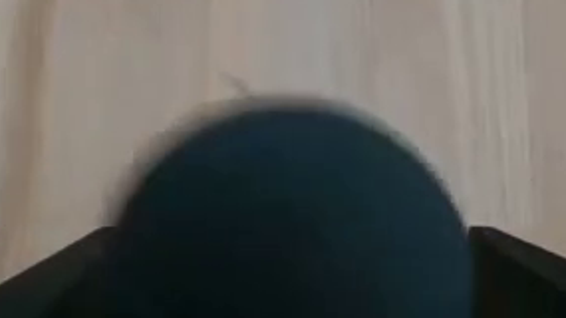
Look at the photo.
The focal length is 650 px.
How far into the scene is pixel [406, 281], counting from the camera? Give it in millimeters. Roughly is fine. About 90 millimeters.
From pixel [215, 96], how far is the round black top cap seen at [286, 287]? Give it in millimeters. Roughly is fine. About 110 millimeters.
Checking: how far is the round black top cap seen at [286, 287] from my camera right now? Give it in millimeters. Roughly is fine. About 89 millimeters.
